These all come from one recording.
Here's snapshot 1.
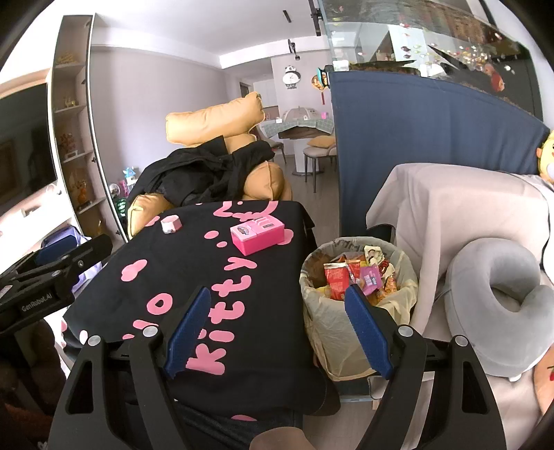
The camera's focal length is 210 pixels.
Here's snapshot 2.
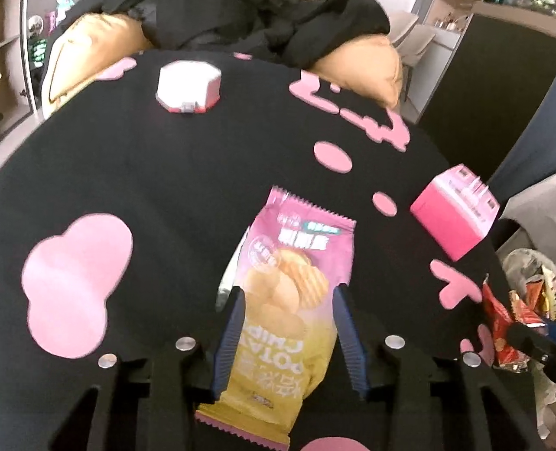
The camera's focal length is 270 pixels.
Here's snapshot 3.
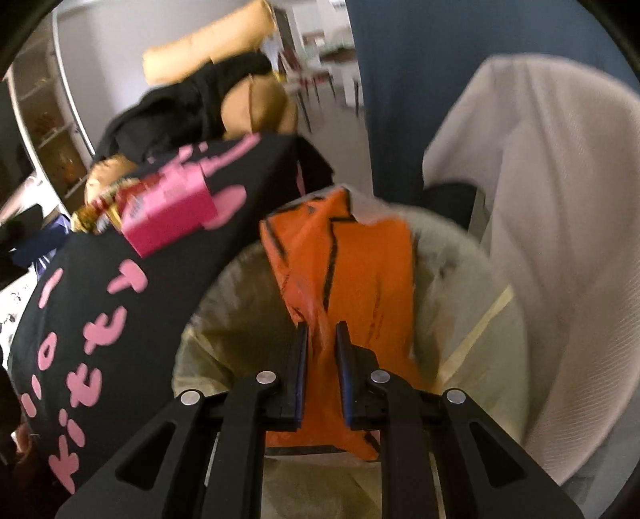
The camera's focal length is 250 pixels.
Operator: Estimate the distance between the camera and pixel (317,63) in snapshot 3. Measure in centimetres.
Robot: 185.6 cm
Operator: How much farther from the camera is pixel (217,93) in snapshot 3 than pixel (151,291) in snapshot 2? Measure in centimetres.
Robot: 30.2 cm
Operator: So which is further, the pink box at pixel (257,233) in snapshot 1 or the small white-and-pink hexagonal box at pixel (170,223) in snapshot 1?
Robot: the small white-and-pink hexagonal box
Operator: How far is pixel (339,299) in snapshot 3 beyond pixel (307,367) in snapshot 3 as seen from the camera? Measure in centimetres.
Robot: 2.1 cm
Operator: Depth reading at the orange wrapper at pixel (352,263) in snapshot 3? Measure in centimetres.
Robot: 12.5 cm
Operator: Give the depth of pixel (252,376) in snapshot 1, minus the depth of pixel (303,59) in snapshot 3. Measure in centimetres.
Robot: -157.0 cm
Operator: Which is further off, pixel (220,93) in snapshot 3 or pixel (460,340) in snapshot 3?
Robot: pixel (220,93) in snapshot 3
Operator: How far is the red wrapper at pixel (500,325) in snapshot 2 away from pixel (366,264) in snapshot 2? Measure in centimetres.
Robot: 12.1 cm
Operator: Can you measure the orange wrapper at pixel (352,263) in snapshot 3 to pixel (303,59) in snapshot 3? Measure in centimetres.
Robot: 267.9 cm
